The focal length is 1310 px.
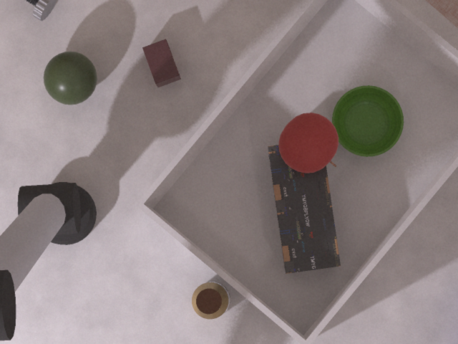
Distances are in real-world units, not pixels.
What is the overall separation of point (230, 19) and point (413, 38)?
23.4cm

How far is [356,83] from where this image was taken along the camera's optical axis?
1.651 metres

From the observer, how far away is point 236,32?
1665 millimetres

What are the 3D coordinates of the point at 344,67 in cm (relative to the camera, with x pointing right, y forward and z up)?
(14.6, 165.4, 13.2)

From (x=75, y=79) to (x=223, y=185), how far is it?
227 mm

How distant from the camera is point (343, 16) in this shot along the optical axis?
1658mm

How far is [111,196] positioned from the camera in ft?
5.428

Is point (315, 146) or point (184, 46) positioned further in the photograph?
point (184, 46)

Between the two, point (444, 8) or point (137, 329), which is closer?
point (137, 329)

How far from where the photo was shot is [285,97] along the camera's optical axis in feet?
5.424

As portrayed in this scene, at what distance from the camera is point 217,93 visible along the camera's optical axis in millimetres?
1660

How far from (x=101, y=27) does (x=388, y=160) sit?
1.315 ft

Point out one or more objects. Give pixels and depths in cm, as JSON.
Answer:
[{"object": "block", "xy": [162, 63], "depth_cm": 163.0}, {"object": "box", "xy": [303, 216], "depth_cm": 158.1}]

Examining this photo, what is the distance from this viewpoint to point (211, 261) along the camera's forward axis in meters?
1.524

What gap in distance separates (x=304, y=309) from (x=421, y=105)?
11.57 inches

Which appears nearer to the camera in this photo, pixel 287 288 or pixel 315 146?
pixel 315 146

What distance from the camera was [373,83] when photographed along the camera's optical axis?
1651mm

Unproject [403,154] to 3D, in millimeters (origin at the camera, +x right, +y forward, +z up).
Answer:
(219, 1642, 22)
